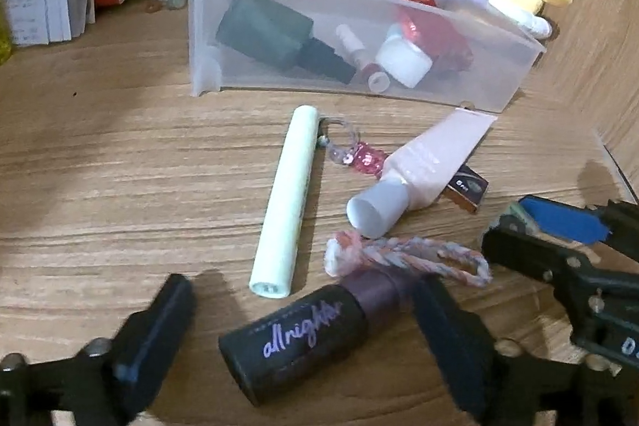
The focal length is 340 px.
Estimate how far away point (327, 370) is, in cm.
11.0
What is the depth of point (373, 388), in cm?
10.7
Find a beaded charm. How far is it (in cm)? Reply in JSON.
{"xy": [354, 154], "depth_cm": 18.2}
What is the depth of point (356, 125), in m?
0.20
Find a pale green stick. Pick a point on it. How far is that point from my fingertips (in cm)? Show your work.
Where the fingertips would meet: at (303, 278), depth ≈ 13.1 cm
Pale green stick: at (285, 203), depth ≈ 13.9 cm
Forward = object depth − fingertip depth = 13.9 − 13.1 = 0.8 cm
Right of the fingertips ≈ -0.7 cm
Down from the fingertips ≈ -2.9 cm
Total distance = √(forward² + right² + down²) = √(0.8² + (-0.7)² + (-2.9)²) = 3.1 cm
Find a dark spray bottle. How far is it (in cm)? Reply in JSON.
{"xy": [299, 343], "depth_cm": 9.2}
